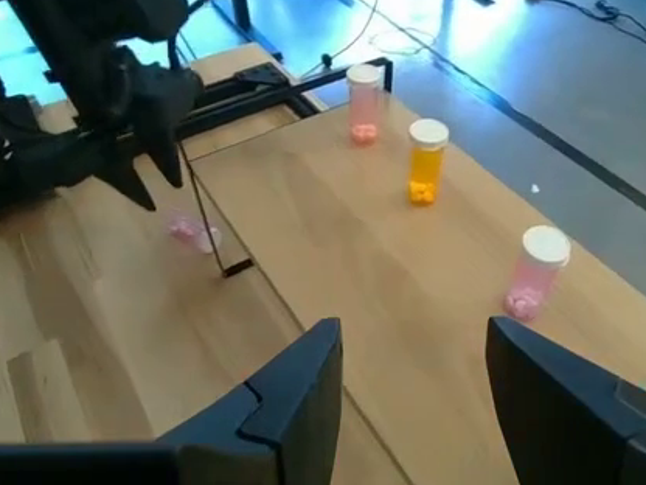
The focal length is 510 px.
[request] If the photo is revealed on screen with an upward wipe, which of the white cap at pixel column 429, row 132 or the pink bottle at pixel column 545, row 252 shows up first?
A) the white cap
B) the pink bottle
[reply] B
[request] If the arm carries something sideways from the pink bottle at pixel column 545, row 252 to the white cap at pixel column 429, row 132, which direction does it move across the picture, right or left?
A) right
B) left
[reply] B
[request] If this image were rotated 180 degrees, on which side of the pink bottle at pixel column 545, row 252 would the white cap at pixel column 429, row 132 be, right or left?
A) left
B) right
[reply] B
